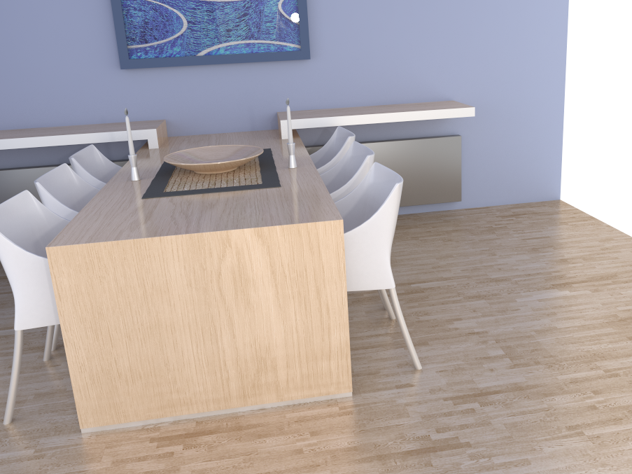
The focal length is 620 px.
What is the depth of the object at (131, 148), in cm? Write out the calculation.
Endpoints: (126, 109), (135, 180)
True size ≈ 34.6 cm
Apparent size = √((135 - 126)² + (180 - 109)²) = 72 px
Depth = focal length · true size / apparent size = 620 · 34.6 / 72 = 297.9 cm
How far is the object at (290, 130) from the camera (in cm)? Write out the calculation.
Endpoints: (287, 99), (293, 168)
True size ≈ 34.4 cm
Apparent size = √((293 - 287)² + (168 - 99)²) = 69 px
Depth = focal length · true size / apparent size = 620 · 34.4 / 69 = 309.1 cm
